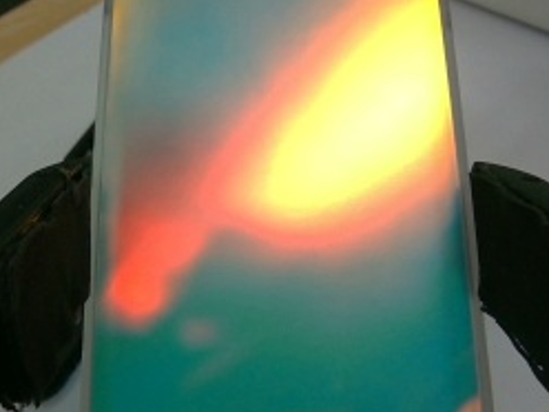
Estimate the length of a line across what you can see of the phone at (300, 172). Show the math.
Physical size ≈ 6.4 cm
Opposite edges: (96, 172), (463, 172)
Size in pixels = 463 - 96 = 367 px
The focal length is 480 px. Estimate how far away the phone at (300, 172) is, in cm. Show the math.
Distance from the camera = focal length * physical size / size in pixels = 480 * 6.4 / 367 = 8.4 cm
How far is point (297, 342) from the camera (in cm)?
7.9
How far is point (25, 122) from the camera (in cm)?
31.8
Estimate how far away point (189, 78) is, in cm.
8.8
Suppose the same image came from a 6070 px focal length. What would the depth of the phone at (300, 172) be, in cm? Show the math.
Distance from the camera = focal length * physical size / size in pixels = 6070 * 6.4 / 367 = 105.9 cm
